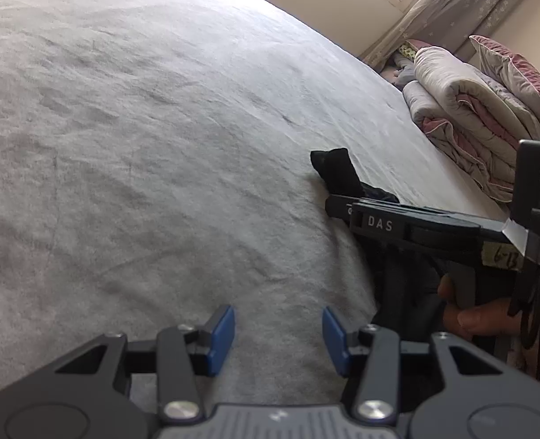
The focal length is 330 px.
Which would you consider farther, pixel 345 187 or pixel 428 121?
pixel 428 121

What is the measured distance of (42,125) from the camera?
0.551ft

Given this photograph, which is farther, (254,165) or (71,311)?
(254,165)

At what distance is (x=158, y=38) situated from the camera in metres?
0.34

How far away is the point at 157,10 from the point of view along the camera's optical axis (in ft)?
1.36

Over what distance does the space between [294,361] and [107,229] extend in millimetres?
119

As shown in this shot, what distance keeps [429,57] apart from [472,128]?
1.339 feet

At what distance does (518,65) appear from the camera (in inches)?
33.50

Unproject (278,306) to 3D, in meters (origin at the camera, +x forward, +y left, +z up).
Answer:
(0.185, -0.005, -0.050)

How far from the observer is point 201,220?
196 millimetres

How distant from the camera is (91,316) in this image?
12.1 centimetres

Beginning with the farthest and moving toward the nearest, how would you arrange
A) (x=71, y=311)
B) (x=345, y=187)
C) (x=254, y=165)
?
(x=345, y=187) > (x=254, y=165) > (x=71, y=311)

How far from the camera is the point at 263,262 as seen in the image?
201mm

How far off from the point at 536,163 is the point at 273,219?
173mm

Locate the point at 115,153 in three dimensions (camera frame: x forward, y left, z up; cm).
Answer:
(19.0, 9.7, 4.2)

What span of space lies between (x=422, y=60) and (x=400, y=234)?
1235 millimetres

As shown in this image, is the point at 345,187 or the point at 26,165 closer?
the point at 26,165

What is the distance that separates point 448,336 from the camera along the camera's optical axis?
0.08 meters

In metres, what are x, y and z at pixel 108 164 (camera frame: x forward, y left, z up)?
(0.181, 0.097, 0.034)

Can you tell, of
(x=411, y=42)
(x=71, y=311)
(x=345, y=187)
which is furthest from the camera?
(x=411, y=42)

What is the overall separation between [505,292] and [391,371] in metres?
0.14

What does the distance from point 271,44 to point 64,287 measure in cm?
62.0

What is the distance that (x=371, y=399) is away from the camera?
6.0cm
